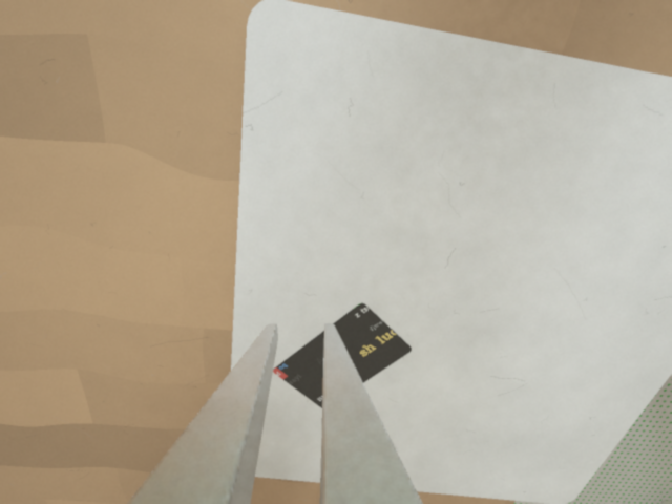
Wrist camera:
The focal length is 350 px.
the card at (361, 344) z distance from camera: 24 centimeters
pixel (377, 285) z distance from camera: 22 centimeters
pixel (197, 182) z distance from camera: 19 centimeters
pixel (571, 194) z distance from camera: 20 centimeters
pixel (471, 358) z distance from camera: 25 centimeters
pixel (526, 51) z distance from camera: 17 centimeters
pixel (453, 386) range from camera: 26 centimeters
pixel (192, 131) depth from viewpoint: 18 centimeters
